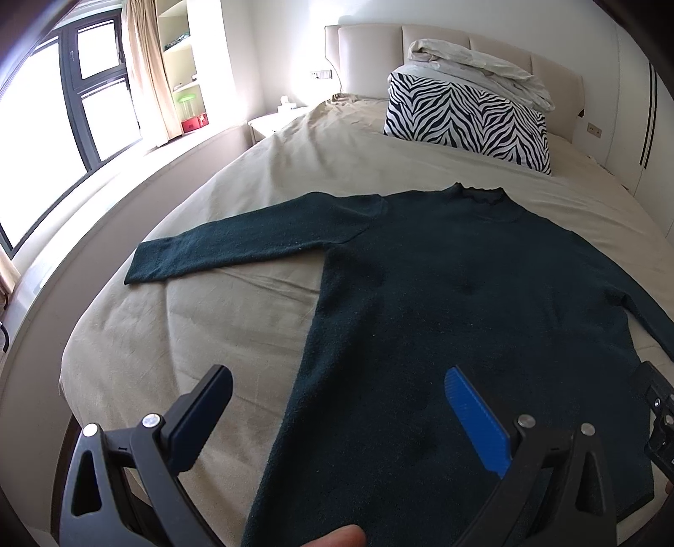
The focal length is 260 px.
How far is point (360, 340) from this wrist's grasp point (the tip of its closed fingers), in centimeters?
9.9

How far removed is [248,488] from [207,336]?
0.155 metres

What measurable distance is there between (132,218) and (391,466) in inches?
57.43

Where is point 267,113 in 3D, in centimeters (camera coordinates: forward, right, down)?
(177.5, -59.1, -150.7)

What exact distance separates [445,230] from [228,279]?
0.941 feet

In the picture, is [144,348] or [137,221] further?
[137,221]

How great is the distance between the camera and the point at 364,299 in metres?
0.259

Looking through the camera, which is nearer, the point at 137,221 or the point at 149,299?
the point at 149,299

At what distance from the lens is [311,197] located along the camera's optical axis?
1.241 feet

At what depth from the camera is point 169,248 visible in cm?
34.2

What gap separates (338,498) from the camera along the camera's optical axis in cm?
13.8

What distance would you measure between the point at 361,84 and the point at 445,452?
73.95 inches

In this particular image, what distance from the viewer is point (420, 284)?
0.267 m

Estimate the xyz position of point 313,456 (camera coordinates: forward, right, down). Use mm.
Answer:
(162, -18, 122)

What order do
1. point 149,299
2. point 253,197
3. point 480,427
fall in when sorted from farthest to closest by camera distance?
point 253,197 → point 149,299 → point 480,427

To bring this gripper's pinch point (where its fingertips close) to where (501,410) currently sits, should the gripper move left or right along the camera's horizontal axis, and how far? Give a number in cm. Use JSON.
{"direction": "right", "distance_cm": 5.6}

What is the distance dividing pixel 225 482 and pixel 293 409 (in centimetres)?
8.7

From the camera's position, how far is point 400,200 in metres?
0.380

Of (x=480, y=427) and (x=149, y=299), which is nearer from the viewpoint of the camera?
(x=480, y=427)

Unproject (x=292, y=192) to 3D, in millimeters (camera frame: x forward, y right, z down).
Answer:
(431, -78, -173)

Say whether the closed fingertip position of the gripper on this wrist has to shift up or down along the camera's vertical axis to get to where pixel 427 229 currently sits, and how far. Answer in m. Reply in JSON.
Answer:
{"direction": "up", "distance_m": 0.116}

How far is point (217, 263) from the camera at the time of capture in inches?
12.01

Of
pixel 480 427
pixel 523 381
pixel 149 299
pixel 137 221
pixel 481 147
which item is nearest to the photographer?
pixel 480 427

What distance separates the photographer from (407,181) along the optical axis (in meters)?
0.444

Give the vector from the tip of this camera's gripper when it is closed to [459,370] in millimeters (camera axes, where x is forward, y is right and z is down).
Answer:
(-35, 51, -2)

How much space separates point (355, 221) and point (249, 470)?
0.308 meters

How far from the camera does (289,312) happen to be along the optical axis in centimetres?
25.6
